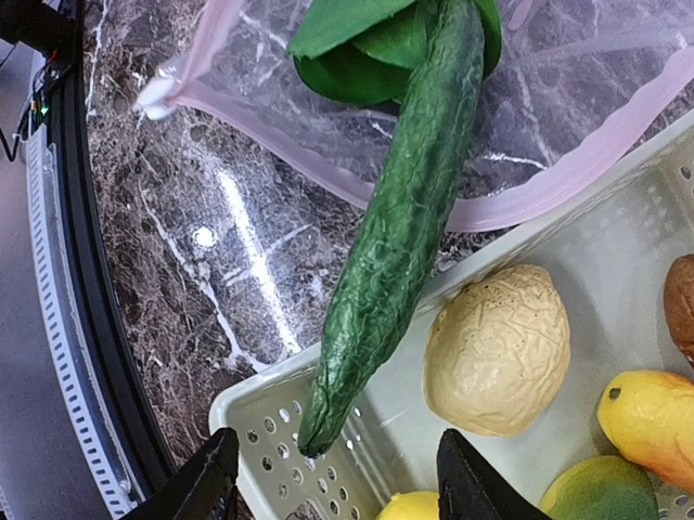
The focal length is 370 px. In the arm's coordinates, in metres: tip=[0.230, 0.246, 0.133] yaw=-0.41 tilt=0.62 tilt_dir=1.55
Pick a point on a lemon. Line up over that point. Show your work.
Lemon: at (420, 504)
Spot straight below the gripper: (352, 430)
Error right in the picture: about 0.020 m
Error up in the picture: about -0.064 m
Picture right, in the arm's axes = (cos(yaw), sin(yaw)) = (cos(-0.41), sin(-0.41)) = (0.917, -0.399)
Picture up, in the arm's axes = (-sin(yaw), cos(yaw)) = (0.399, 0.917)
Move = error right * picture right + error up * picture up = 0.020 * (0.917, -0.399) + (-0.064) * (0.399, 0.917) = (-0.007, -0.067) m
New position = tip + move = (0.230, 0.246) + (-0.007, -0.067) = (0.223, 0.179) m
Distance to move = sqrt((-0.007)^2 + (-0.067)^2) = 0.067 m
Lined up to begin with (within 0.02 m)? 0.067 >= 0.02, so no
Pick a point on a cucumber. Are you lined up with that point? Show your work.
Cucumber: at (392, 259)
Spot straight below the gripper: (352, 430)
Error right in the picture: about 0.013 m
Error up in the picture: about 0.053 m
Picture right, in the arm's axes = (cos(yaw), sin(yaw)) = (cos(-0.41), sin(-0.41)) = (0.917, -0.399)
Picture up, in the arm's axes = (-sin(yaw), cos(yaw)) = (0.399, 0.917)
Move = error right * picture right + error up * picture up = 0.013 * (0.917, -0.399) + 0.053 * (0.399, 0.917) = (0.033, 0.043) m
New position = tip + move = (0.230, 0.246) + (0.033, 0.043) = (0.263, 0.289) m
Distance to move = sqrt(0.033^2 + 0.043^2) = 0.054 m
Lined up (within 0.02 m)? 0.054 >= 0.02, so no
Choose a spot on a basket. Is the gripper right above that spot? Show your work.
Basket: at (608, 246)
Spot straight below the gripper: (352, 430)
Error right in the picture: about 0.131 m
Error up in the picture: about 0.069 m
Picture right, in the arm's axes = (cos(yaw), sin(yaw)) = (cos(-0.41), sin(-0.41)) = (0.917, -0.399)
Picture up, in the arm's axes = (-sin(yaw), cos(yaw)) = (0.399, 0.917)
Move = error right * picture right + error up * picture up = 0.131 * (0.917, -0.399) + 0.069 * (0.399, 0.917) = (0.148, 0.011) m
New position = tip + move = (0.230, 0.246) + (0.148, 0.011) = (0.378, 0.257) m
Distance to move = sqrt(0.148^2 + 0.011^2) = 0.148 m
Lined up (within 0.02 m)? 0.148 >= 0.02, so no
